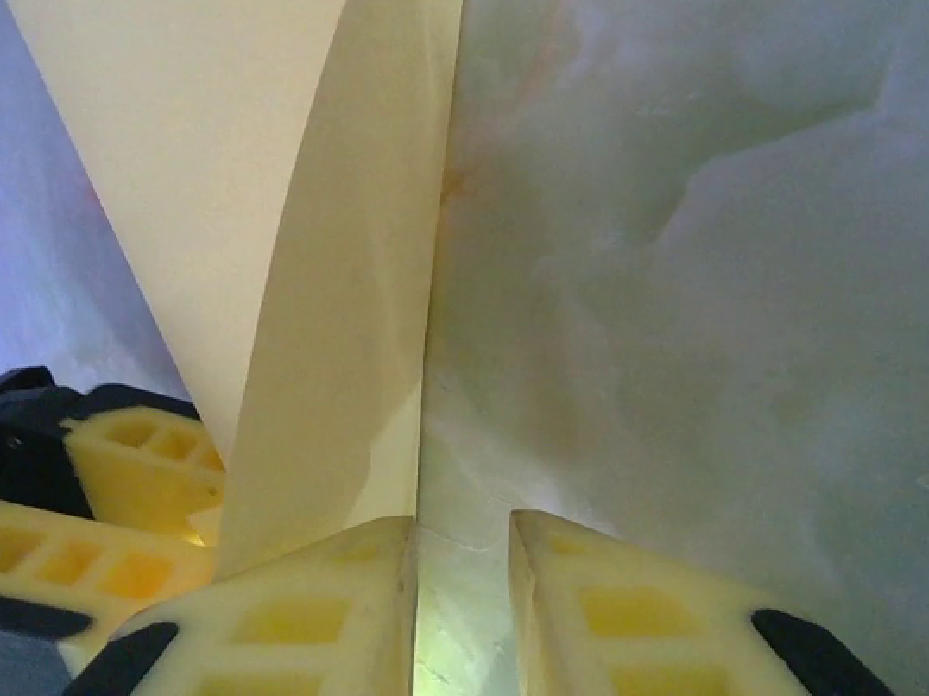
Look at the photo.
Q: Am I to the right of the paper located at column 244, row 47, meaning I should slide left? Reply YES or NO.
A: YES.
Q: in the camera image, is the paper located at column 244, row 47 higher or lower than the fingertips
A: Higher.
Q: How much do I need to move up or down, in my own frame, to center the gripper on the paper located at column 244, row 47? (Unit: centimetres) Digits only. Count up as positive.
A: 5.9
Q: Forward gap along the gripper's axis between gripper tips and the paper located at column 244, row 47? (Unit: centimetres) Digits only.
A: 6.6
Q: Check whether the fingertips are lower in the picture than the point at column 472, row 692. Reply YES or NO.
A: NO.
